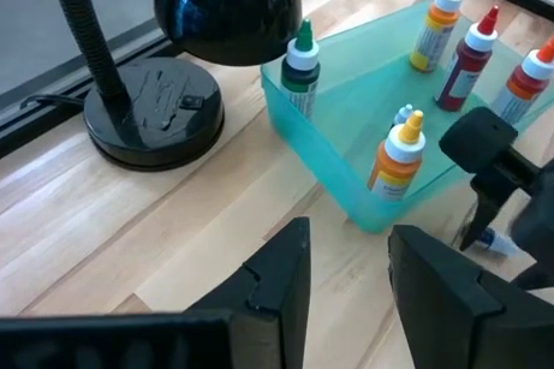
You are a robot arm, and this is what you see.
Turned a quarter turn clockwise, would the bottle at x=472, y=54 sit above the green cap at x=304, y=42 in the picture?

no

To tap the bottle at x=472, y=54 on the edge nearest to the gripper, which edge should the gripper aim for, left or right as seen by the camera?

left

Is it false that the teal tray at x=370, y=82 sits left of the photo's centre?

yes

